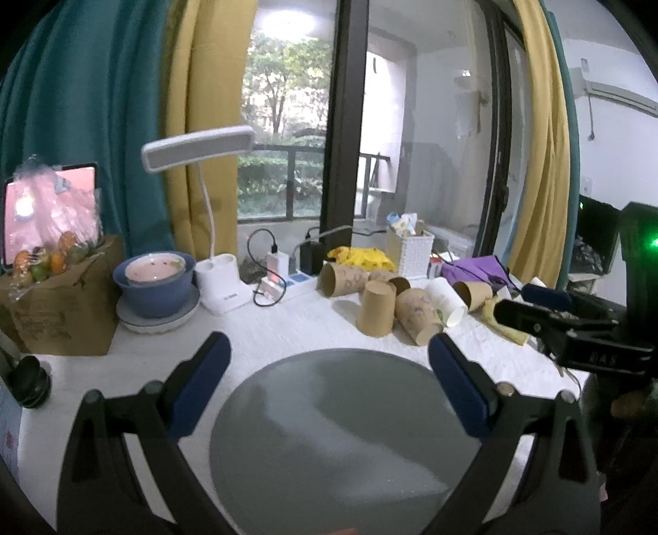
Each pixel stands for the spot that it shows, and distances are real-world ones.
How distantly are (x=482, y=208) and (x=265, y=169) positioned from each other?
1.041m

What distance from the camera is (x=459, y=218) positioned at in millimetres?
1003

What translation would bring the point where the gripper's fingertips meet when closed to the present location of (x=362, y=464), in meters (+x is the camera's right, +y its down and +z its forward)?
(0.037, 0.169, 0.069)

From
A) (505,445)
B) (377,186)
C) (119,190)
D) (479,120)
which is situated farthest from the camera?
(479,120)

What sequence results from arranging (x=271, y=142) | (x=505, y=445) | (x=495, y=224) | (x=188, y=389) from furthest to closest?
(x=495, y=224), (x=271, y=142), (x=188, y=389), (x=505, y=445)

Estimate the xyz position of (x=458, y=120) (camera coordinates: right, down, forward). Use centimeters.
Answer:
(51.0, -56.5, 75.9)

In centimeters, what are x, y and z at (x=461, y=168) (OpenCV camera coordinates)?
(55.6, -40.4, 88.1)

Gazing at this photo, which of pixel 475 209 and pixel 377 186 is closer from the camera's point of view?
pixel 377 186

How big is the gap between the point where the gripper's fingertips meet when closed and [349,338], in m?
0.291

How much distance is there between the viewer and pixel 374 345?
1.290 feet

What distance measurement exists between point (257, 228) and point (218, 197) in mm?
210

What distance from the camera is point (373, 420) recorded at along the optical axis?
25.4 cm

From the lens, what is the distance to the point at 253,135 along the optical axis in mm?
297

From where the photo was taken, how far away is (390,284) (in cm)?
42.7

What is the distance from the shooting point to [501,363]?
1.084ft

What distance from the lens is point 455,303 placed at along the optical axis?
0.418m

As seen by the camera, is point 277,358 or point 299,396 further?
point 277,358

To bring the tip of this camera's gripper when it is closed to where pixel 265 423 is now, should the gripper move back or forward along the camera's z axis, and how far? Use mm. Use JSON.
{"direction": "forward", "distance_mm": 109}

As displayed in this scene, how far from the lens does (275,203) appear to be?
64.0 centimetres

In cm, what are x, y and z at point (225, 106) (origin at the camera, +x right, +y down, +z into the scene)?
(-18.0, -28.3, 35.7)

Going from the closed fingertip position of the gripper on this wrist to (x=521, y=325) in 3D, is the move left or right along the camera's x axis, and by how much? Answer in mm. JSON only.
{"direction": "right", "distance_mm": 130}

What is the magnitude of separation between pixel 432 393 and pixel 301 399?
0.576 ft

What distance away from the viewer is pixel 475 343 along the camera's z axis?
0.387m

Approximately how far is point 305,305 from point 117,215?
1.472 ft

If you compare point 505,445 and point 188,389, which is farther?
point 188,389

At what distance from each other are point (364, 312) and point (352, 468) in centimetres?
25.8

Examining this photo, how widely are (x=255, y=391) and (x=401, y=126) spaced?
2.526 feet
